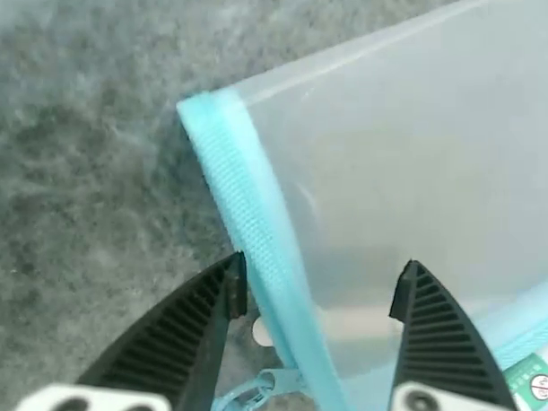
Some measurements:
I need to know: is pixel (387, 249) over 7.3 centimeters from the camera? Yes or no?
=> yes
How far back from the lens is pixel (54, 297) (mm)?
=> Estimated at 139 millimeters.
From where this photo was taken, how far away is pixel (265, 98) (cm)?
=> It's about 14.1 centimeters away.
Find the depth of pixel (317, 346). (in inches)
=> Somewhere near 5.2 inches.
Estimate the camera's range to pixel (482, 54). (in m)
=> I'd estimate 0.154 meters.
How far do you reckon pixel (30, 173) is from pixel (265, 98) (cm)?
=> It's about 8.1 centimeters.
